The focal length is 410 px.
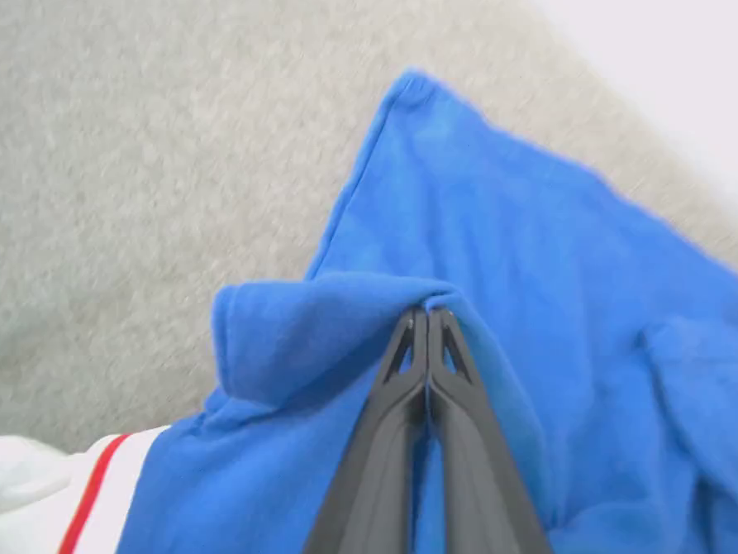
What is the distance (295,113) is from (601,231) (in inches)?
6.76

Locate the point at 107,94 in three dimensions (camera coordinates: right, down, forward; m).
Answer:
(-0.130, -0.091, 0.218)

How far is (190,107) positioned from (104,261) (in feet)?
0.285

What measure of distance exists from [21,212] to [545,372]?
237 mm

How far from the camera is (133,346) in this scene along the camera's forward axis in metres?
0.172

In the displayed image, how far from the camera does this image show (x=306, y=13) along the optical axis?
24.9cm

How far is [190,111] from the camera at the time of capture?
21.5 centimetres

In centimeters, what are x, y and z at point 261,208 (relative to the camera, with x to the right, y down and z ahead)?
(-4.9, -3.1, 19.4)

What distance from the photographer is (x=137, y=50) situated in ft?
0.754

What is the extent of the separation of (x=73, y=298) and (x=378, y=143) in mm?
148

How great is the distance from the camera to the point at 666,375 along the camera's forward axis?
0.157 m

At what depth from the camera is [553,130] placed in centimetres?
23.5

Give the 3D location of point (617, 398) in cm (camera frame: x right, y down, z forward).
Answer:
(10.5, 5.2, 16.1)

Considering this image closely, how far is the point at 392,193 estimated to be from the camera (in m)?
0.194

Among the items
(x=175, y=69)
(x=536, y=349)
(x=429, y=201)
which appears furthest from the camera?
(x=175, y=69)

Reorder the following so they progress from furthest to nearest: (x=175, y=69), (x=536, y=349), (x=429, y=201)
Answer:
(x=175, y=69)
(x=429, y=201)
(x=536, y=349)

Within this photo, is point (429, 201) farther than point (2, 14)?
No

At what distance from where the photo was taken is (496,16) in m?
0.274

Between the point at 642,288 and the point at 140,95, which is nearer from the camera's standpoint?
the point at 642,288

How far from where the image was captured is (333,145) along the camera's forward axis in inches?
8.25

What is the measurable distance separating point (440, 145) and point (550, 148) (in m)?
0.073

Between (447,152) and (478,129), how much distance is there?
0.092 feet

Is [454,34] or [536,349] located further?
[454,34]
